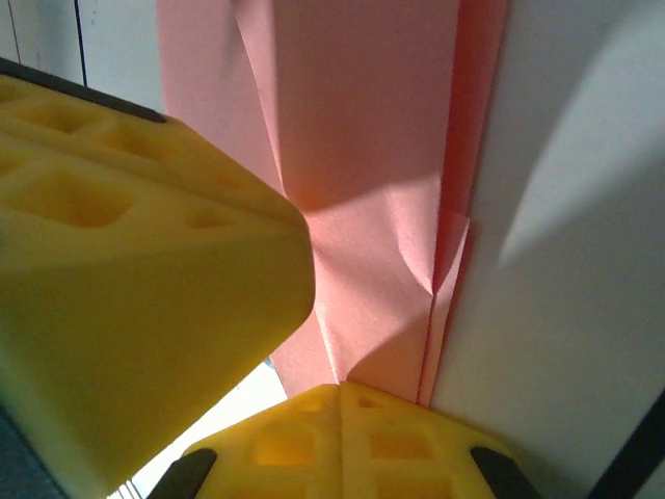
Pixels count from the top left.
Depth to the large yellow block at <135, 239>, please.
approx. 4.4 cm
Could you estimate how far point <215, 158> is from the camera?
approx. 6.8 cm
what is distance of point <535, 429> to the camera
approx. 6.3 cm
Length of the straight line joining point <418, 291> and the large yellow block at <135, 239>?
approx. 4.6 cm
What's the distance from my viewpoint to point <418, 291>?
approx. 7.2 cm
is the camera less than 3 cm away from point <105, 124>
nope
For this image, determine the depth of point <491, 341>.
approx. 6.5 cm
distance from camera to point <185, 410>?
approx. 5.4 cm
